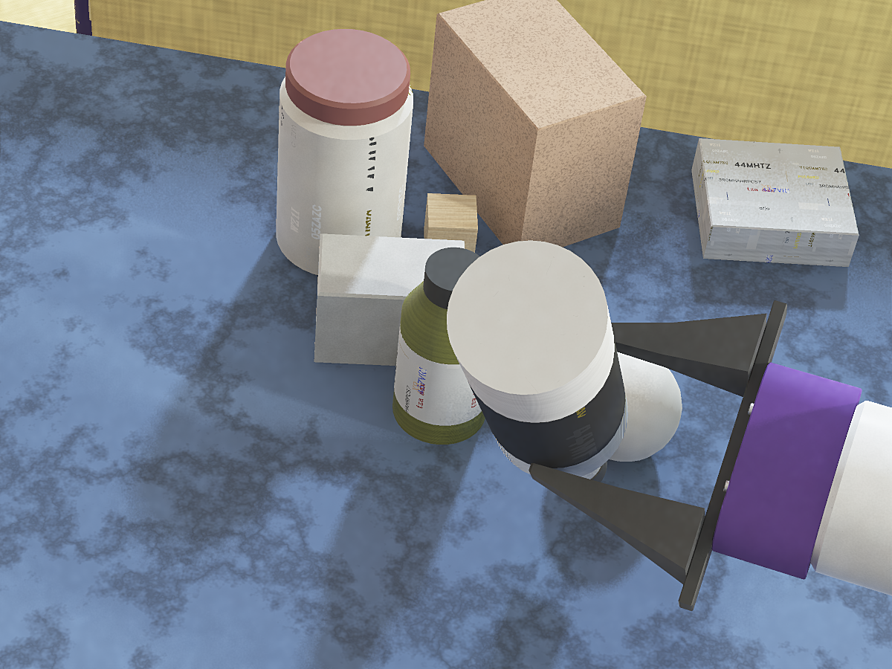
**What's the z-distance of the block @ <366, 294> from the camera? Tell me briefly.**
The block @ <366, 294> sits about 98.2 centimetres away.

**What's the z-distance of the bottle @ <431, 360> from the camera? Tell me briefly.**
The bottle @ <431, 360> sits about 94.2 centimetres away.

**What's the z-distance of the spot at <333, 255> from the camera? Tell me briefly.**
The spot at <333, 255> sits about 99.9 centimetres away.

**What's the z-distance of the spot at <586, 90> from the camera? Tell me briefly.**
The spot at <586, 90> sits about 103.5 centimetres away.

